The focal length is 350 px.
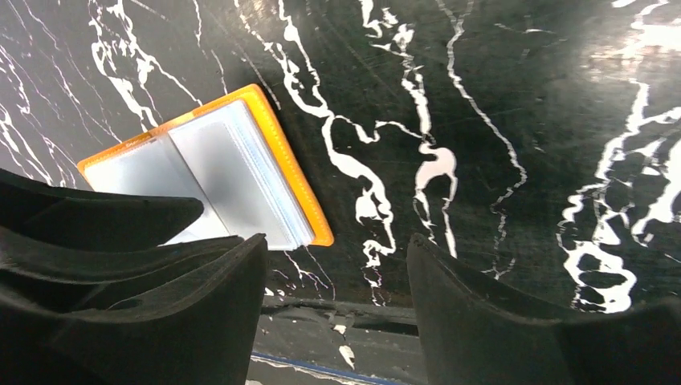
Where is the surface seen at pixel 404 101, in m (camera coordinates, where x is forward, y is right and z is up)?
(0.155, 0.028, 0.042)

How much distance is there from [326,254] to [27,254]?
15.3 centimetres

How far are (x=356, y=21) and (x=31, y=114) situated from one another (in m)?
0.32

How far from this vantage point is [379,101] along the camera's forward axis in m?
0.16

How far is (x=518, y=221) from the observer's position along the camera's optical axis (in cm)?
16.2

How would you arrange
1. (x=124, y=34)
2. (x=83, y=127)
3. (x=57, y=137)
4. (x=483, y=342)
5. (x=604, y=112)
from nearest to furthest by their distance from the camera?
1. (x=483, y=342)
2. (x=604, y=112)
3. (x=124, y=34)
4. (x=83, y=127)
5. (x=57, y=137)

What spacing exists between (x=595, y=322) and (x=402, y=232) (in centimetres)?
15.4

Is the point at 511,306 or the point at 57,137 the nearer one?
the point at 511,306

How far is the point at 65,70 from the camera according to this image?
0.810ft

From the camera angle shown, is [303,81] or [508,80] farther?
[303,81]

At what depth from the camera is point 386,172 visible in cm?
17.9

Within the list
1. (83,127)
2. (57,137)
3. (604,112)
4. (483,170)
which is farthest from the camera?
(57,137)

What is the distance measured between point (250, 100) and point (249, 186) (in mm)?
52

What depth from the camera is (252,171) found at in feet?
0.65

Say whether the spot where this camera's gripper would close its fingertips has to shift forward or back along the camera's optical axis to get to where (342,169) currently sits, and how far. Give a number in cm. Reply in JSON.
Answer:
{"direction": "forward", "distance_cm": 4.0}

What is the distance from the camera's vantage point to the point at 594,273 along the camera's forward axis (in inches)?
6.28

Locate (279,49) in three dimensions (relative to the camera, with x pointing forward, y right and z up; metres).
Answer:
(0.167, -0.030, 0.071)

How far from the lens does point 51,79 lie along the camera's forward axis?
0.853 feet

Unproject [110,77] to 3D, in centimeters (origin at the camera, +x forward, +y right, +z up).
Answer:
(23.0, -15.4, 7.9)

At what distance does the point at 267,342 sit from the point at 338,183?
227 millimetres

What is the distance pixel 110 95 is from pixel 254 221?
13.8 cm

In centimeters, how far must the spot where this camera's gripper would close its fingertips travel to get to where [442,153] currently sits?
6.3

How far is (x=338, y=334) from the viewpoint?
0.28 metres

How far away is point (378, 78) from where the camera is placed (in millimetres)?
154

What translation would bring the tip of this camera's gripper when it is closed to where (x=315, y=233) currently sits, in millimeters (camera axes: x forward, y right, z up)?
(67, -14, -4)

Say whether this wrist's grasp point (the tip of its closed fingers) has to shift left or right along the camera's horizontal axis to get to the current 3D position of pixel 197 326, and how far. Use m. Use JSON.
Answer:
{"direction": "left", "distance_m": 0.030}

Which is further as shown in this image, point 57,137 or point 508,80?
point 57,137
